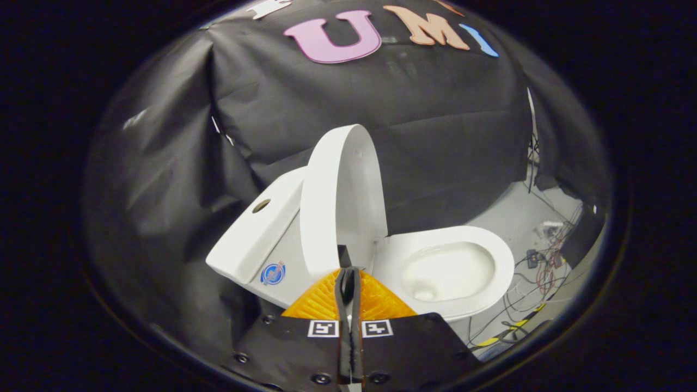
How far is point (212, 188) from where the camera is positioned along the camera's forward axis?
37.8cm

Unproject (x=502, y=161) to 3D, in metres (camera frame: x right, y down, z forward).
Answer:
(0.736, -0.237, 0.630)

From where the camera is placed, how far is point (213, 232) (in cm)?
35.2

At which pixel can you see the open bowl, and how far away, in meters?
[446, 269], 0.410 meters

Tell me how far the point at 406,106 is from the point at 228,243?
0.64 m

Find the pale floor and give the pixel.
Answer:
(517, 217)

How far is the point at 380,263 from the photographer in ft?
1.46

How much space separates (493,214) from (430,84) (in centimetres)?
88.7

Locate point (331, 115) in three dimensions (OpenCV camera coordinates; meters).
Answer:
(-0.070, -0.324, 0.509)

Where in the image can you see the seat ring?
[489, 239]

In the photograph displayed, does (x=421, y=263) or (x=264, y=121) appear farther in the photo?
(x=264, y=121)

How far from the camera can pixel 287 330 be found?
2.19 inches

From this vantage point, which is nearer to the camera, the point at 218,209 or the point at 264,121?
the point at 218,209

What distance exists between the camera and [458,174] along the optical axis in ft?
2.15

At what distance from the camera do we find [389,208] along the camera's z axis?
0.72 m

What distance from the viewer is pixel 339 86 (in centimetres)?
44.6

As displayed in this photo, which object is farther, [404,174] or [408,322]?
[404,174]

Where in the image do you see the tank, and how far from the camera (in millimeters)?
(256, 228), 252 millimeters

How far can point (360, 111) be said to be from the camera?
502mm

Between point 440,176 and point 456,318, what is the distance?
58.8 cm

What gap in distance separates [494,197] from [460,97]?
2.067 feet
